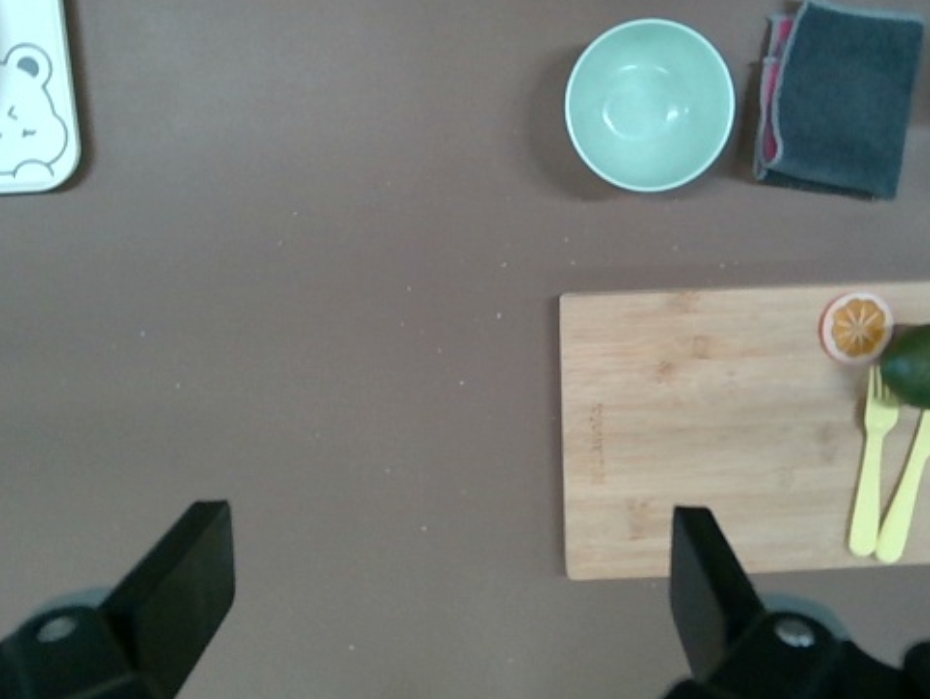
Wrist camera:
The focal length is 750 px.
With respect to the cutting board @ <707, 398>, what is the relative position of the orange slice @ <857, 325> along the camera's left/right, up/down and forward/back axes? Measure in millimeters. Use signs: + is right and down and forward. (+116, -59, -10)
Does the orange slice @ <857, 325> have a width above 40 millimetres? Yes
